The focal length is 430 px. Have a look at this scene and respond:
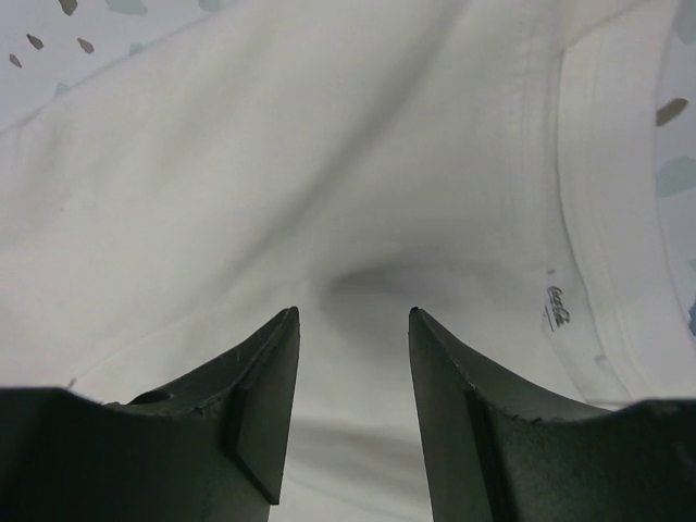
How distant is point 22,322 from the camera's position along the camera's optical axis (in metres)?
0.202

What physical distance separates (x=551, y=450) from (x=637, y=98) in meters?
0.133

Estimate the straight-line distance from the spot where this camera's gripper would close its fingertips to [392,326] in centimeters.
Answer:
3.2

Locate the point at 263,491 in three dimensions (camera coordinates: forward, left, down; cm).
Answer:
(9.5, 2.1, 5.0)

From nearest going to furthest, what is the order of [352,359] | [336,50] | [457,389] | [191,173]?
[457,389] < [336,50] < [191,173] < [352,359]

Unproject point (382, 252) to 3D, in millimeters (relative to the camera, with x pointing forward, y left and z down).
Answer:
(165, -10, -6)

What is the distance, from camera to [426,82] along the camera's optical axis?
14.1 cm

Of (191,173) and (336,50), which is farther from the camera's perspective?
(191,173)

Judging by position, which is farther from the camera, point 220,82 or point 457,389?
point 220,82

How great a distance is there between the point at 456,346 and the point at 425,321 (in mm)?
21

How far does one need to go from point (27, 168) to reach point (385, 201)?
0.479ft

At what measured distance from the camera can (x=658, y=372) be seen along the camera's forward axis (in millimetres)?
168

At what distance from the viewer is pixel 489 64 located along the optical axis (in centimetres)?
13.7

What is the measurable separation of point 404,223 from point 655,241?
0.089 meters

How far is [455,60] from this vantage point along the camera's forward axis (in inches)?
5.42

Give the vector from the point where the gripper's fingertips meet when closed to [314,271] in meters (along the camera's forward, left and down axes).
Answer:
(0.022, 0.015, -0.016)

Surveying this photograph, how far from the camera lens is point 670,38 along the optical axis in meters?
0.128

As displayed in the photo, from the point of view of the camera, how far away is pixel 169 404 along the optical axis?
2.66 inches

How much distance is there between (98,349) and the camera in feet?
0.662

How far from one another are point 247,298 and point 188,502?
0.123 metres

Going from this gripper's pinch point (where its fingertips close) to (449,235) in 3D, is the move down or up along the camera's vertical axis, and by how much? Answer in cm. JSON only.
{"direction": "up", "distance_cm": 3.0}

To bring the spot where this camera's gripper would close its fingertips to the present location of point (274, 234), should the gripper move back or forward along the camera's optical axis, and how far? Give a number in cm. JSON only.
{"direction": "forward", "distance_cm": 1.9}

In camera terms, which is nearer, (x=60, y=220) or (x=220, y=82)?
(x=220, y=82)

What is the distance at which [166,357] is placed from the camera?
19.8 centimetres

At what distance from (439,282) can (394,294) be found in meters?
0.019

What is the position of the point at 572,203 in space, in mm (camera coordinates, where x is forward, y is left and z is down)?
(149, -76, -22)

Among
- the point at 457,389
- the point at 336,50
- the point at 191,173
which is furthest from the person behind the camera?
the point at 191,173
